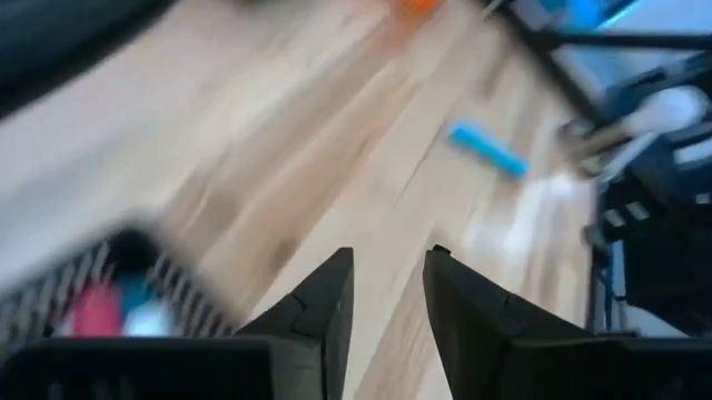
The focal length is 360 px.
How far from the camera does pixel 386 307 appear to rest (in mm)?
269

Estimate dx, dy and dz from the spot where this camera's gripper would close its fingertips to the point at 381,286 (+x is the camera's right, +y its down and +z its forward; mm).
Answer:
(7, 43, 163)

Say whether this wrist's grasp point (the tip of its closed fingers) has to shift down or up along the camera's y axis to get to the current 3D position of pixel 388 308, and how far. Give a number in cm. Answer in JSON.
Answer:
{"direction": "down", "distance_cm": 5.9}

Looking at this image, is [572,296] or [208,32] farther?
[572,296]

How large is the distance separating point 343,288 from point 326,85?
0.268 meters

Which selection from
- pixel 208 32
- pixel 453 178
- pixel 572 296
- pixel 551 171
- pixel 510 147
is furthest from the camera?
pixel 551 171

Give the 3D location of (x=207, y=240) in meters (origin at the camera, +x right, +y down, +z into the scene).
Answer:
(-0.090, 0.022, 0.215)

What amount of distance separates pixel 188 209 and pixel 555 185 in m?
0.464

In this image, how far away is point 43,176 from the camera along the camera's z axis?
0.595ft

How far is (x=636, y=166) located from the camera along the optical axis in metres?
0.651

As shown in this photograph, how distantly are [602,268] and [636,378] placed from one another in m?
0.538

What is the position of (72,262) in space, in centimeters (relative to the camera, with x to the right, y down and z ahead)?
(-14.0, 2.9, 17.5)

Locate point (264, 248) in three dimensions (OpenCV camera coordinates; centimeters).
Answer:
(-6.1, 2.9, 23.3)

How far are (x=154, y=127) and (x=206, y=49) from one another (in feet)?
0.256

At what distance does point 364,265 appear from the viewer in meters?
0.271

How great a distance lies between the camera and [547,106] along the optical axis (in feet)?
1.873

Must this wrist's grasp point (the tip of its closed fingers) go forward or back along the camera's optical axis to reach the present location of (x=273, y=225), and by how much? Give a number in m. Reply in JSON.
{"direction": "forward", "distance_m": 0.132}

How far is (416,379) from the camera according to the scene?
0.858ft

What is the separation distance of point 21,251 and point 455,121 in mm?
378

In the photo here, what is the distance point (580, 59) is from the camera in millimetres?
588

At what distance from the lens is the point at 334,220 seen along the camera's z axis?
270 millimetres

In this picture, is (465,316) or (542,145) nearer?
(465,316)

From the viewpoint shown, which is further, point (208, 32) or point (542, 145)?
point (542, 145)

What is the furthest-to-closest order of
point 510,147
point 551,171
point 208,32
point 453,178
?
1. point 551,171
2. point 510,147
3. point 453,178
4. point 208,32

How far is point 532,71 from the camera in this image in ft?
1.921

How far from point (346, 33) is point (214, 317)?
0.286 meters

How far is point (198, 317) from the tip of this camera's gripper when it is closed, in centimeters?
13.9
